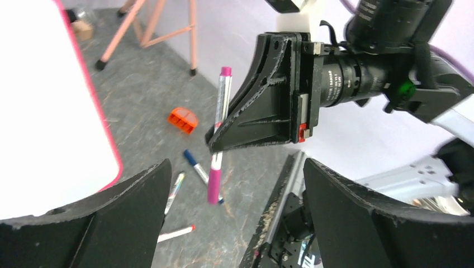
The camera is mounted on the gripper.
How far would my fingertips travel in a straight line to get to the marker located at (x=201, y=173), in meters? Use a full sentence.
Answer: The Euclidean distance from the gripper fingertips to the marker located at (x=201, y=173) is 0.39 m.
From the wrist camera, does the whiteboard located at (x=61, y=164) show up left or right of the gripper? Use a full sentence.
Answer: With the gripper as reference, the whiteboard located at (x=61, y=164) sits to the left.
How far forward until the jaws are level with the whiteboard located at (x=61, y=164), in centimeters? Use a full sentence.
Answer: The approach-axis offset between the TCP and the whiteboard located at (x=61, y=164) is 9 cm.
